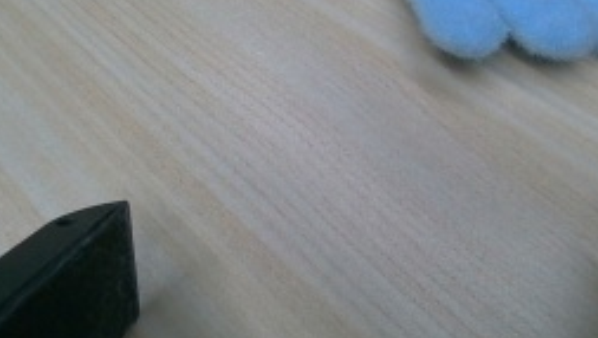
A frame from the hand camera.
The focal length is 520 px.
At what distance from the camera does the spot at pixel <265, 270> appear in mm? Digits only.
101

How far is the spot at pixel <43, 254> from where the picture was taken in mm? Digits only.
67

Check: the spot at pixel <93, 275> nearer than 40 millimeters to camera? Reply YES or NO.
NO

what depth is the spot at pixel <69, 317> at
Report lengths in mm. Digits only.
67

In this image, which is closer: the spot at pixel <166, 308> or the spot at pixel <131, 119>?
spot at pixel <166, 308>

